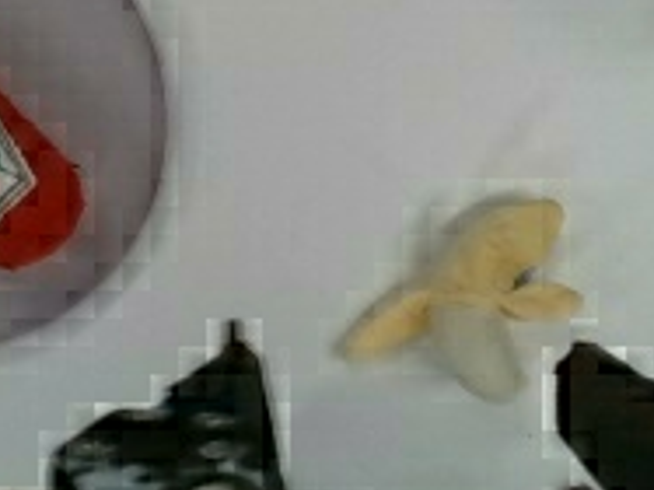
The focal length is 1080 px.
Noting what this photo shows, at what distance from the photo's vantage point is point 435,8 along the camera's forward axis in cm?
56.4

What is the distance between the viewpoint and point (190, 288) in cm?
55.0

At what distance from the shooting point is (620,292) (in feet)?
1.908

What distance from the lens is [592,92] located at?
22.68 inches

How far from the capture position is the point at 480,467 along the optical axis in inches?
22.63

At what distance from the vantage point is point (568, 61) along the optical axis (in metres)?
0.574

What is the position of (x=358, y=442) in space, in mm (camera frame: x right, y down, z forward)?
(16, 102, 566)

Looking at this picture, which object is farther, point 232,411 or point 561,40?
point 561,40

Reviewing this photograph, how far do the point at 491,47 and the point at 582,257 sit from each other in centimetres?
11.9

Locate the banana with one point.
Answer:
(473, 295)

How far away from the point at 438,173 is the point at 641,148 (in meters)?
0.106

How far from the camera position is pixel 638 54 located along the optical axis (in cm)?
57.9

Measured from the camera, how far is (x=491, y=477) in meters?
0.575

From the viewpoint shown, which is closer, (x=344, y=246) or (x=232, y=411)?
(x=232, y=411)

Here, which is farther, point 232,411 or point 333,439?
point 333,439

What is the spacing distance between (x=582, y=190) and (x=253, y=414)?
46.7 cm

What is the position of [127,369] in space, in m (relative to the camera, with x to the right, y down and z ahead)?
(-0.102, 0.064, 0.547)

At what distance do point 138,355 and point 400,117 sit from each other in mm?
183
